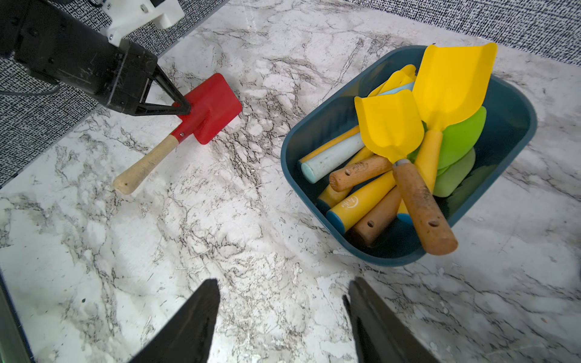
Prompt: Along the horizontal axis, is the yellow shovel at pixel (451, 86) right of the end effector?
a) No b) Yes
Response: b) Yes

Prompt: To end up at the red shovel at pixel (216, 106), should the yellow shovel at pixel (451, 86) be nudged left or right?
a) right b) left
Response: b) left

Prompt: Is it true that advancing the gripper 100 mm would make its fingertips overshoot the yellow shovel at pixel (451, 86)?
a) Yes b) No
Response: b) No

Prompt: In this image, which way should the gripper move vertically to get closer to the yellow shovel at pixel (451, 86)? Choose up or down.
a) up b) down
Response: a) up

